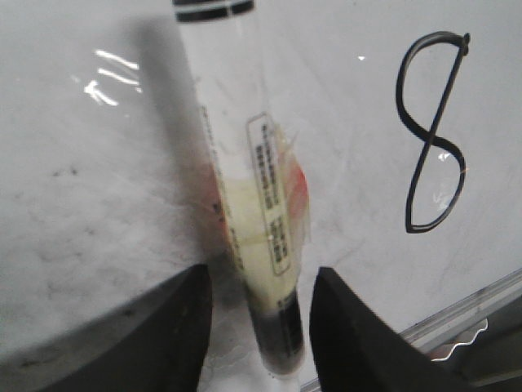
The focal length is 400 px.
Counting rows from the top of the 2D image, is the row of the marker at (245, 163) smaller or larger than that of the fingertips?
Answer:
smaller
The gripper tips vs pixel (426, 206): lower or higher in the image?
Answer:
lower
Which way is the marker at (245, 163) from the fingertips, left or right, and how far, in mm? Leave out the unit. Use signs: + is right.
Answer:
-3
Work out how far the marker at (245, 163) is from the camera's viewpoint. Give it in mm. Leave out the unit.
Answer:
90
